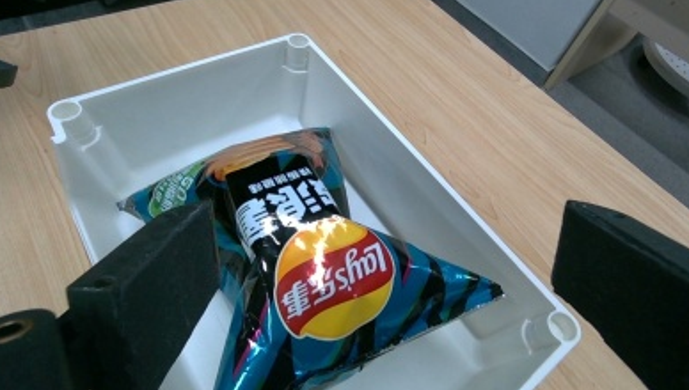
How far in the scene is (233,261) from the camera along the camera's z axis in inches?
8.41

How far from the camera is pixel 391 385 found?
25.2cm

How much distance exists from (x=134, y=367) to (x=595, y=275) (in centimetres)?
9.0

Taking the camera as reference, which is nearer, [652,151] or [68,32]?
[68,32]

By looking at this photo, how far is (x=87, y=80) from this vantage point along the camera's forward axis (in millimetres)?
366

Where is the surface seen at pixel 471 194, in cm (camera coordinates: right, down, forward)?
(11.7, -0.1, 35.2)

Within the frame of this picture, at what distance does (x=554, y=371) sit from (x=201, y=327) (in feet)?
0.820

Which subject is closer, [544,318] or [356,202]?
[544,318]

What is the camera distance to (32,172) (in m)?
0.305

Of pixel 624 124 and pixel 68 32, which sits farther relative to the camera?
pixel 624 124

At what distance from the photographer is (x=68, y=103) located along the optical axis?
0.812 ft

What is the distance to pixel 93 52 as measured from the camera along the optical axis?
388 millimetres

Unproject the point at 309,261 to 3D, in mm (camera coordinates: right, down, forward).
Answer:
(-16, 30, 177)

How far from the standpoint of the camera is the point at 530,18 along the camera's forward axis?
1.334m

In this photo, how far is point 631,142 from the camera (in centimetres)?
132.2

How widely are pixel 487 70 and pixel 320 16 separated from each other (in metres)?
0.213

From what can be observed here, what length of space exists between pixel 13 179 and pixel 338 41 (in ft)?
1.098

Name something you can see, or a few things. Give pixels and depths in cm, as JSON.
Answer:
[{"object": "white rectangular bin", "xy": [128, 119], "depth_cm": 27.8}]
